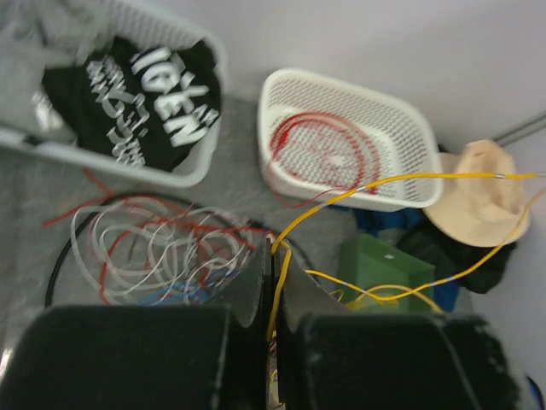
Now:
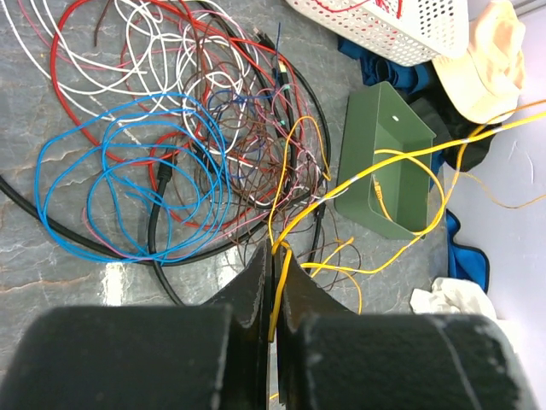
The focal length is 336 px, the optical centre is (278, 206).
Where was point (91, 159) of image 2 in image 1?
hidden
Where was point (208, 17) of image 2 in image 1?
[209, 219]
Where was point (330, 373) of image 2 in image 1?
on the gripper
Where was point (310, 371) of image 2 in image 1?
on the gripper
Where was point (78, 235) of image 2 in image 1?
hidden
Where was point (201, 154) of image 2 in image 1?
hidden
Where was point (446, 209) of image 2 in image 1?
hidden
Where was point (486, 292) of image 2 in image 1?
out of view
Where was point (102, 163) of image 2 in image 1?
hidden
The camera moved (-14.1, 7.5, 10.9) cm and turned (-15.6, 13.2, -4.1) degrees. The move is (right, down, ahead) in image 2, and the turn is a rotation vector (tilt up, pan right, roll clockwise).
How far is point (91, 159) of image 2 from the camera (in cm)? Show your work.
Same point in image 1: hidden, so can't triangulate
Depth ≈ 27.1 cm
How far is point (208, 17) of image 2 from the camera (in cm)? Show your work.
Same point in image 1: (209, 219)
Lens distortion: small
Corrected for the turn = (209, 219) rotated by (15.6, -13.2, 4.1) degrees = (121, 114)
Disparity in y = 114 - 17 = 97 px
Pixels from centre = 114 - 206 = -92 px
Depth = (focal length · move down - pixels from centre · move ahead) / disparity = (336 · 7.5 - (-92) · 10.9) / 97 = (2520 - (-1002.8)) / 97 = 3522.8 / 97 = 36.3 cm
